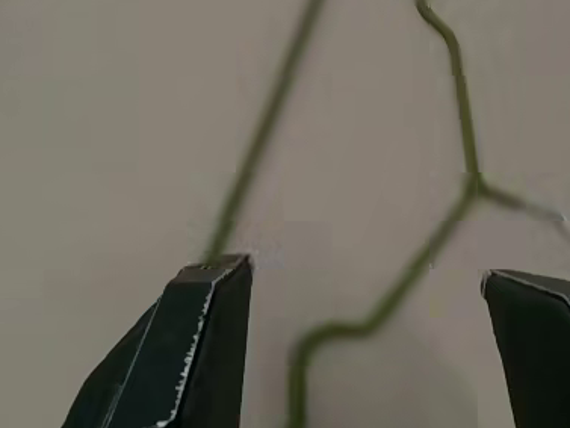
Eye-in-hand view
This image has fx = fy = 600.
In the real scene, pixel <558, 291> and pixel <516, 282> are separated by 12 millimeters, point to point.
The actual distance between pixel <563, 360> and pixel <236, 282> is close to 46 millimeters.
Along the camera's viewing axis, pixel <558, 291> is 77 millimeters out.
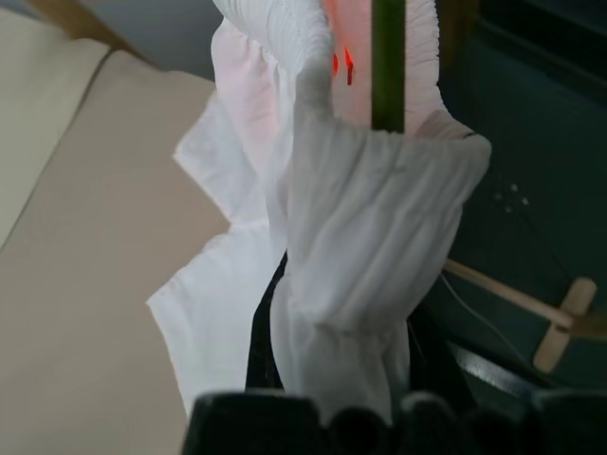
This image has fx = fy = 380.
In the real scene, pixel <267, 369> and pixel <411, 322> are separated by 36 millimeters, point to point.
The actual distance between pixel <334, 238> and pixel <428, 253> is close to 24 millimeters.
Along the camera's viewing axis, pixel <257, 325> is 87 millimeters out.
